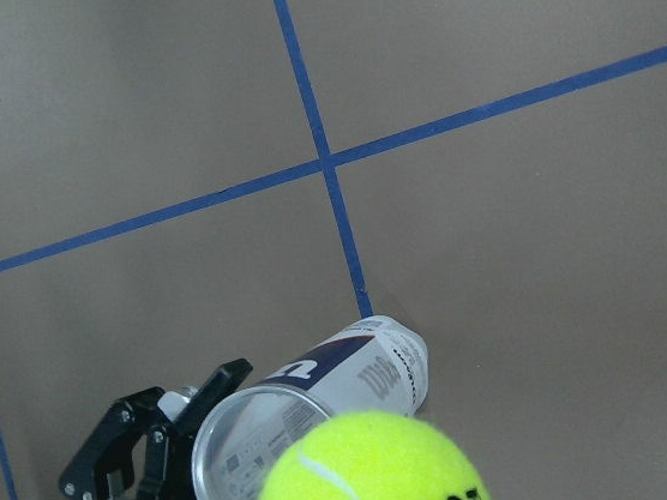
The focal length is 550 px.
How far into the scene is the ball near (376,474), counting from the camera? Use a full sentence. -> The ball near (376,474) is at a depth of 0.139 meters.
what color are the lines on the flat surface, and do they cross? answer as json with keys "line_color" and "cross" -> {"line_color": "blue", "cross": true}
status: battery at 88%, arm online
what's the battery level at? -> the battery is at 88%.
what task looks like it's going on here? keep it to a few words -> handling a tennis ball and its can
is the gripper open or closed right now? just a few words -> closed around something
